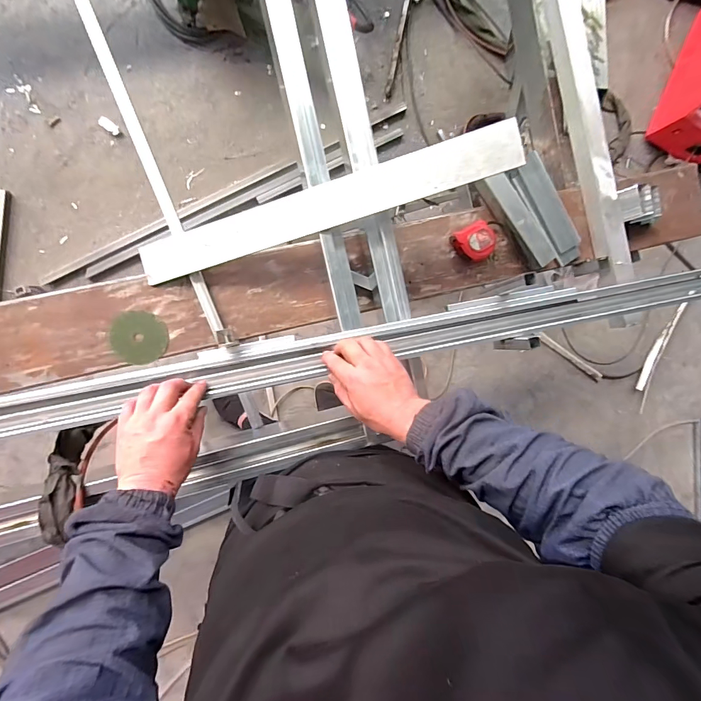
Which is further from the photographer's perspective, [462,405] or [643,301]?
[643,301]

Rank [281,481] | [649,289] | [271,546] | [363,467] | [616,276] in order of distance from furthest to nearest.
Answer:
[616,276] > [649,289] > [363,467] > [281,481] > [271,546]

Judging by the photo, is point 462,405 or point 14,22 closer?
point 462,405

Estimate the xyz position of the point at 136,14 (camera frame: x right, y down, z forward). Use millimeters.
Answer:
(-689, -1081, 1226)

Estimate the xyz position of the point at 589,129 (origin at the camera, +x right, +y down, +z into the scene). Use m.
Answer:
(0.456, -0.421, 0.726)

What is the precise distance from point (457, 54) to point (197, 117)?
0.976m

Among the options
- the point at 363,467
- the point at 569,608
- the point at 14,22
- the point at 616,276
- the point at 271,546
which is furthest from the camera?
the point at 14,22

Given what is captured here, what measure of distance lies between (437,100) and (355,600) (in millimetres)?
1614

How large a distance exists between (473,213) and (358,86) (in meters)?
0.302

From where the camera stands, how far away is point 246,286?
2.254 ft

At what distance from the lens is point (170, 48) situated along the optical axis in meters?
1.243

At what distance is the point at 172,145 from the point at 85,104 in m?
0.273

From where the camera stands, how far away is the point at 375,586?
25.5 centimetres

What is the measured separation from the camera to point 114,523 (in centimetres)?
38.3

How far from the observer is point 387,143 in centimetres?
140.0

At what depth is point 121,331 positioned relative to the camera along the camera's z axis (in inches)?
25.75

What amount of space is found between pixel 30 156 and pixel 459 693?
1.668 m

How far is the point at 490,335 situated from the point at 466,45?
137.8 centimetres

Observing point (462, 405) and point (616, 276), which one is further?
point (616, 276)

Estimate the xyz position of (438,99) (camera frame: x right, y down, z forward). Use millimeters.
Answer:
(323, -924, 1406)

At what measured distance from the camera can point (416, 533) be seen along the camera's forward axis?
0.302 m

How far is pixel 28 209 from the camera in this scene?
4.002ft

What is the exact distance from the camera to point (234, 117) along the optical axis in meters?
1.301
